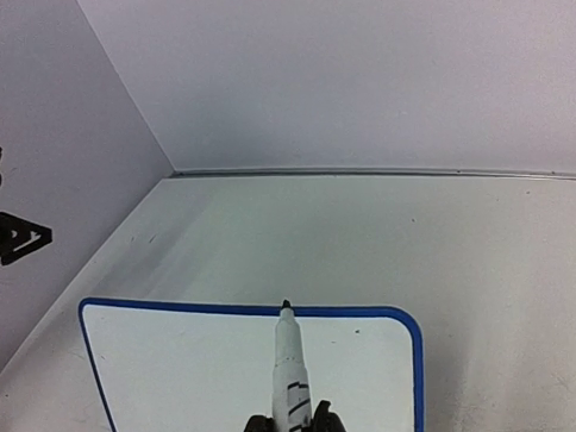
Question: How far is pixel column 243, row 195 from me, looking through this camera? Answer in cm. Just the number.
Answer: 76.6

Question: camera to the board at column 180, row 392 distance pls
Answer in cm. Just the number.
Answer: 29.1

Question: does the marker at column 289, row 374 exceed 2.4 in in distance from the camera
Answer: yes

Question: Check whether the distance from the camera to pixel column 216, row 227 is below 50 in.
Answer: yes

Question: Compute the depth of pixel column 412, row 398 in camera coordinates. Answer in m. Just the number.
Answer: 0.222

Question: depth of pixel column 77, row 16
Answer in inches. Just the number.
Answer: 30.0

